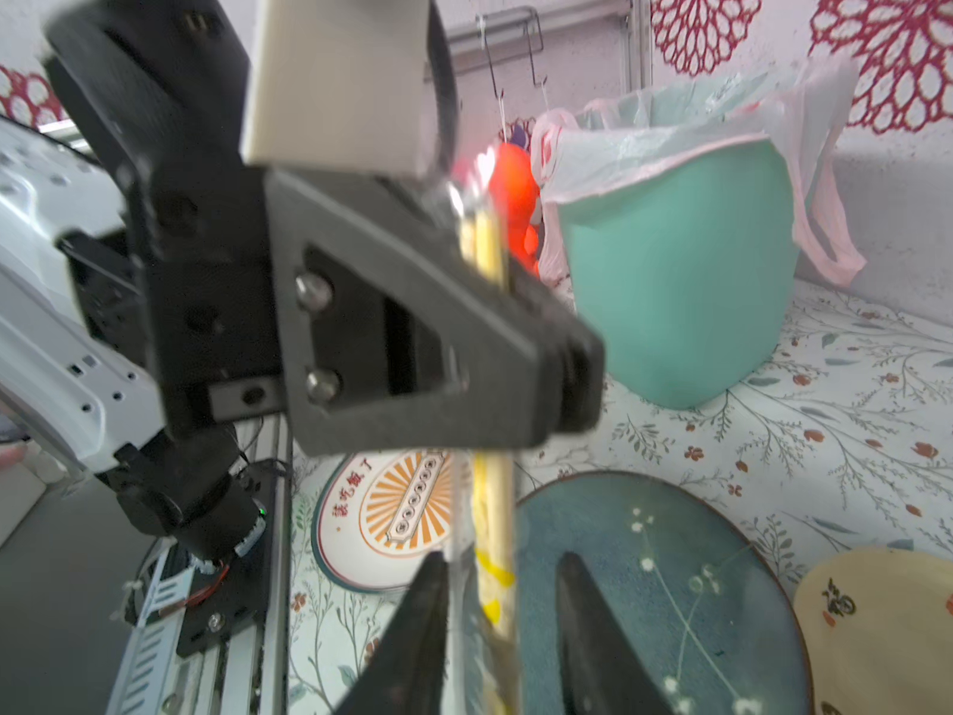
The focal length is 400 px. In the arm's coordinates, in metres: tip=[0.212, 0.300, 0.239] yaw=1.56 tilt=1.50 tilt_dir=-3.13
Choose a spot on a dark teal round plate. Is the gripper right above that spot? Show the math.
Dark teal round plate: pixel (695, 597)
Going straight down, the gripper lands at: (504, 578)
Offset right in the image: about 0.086 m
Offset up in the image: about 0.102 m (as if seen from straight overhead; perspective puts the point's pixel below the landing spot)
Image right, in the arm's axes = (cos(yaw), sin(yaw)) = (cos(1.56), sin(1.56)) = (0.011, 1.000)
Image up, in the arm's axes = (-sin(yaw), cos(yaw)) = (-1.000, 0.011)
Move = offset right * image right + offset up * image up = 0.086 * (0.011, 1.000) + 0.102 * (-1.000, 0.011) = (-0.101, 0.087) m
Goal = tip + move = (0.212, 0.300) + (-0.101, 0.087) = (0.111, 0.387) m
Length of the move = sqrt((-0.101)^2 + 0.087^2) = 0.133 m
Lined up (within 0.02 m)? 0.133 >= 0.02, so no
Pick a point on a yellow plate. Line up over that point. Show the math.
Yellow plate: pixel (921, 639)
Going straight down, the gripper lands at: (504, 578)
Offset right in the image: about 0.205 m
Offset up in the image: about 0.070 m (as if seen from straight overhead; perspective puts the point's pixel below the landing spot)
Image right, in the arm's axes = (cos(yaw), sin(yaw)) = (cos(1.56), sin(1.56)) = (0.011, 1.000)
Image up, in the arm's axes = (-sin(yaw), cos(yaw)) = (-1.000, 0.011)
Move = offset right * image right + offset up * image up = 0.205 * (0.011, 1.000) + 0.070 * (-1.000, 0.011) = (-0.068, 0.206) m
Goal = tip + move = (0.212, 0.300) + (-0.068, 0.206) = (0.144, 0.506) m
Length of the move = sqrt((-0.068)^2 + 0.206^2) = 0.217 m
Lined up before moving (within 0.02 m)? 0.217 >= 0.02, so no
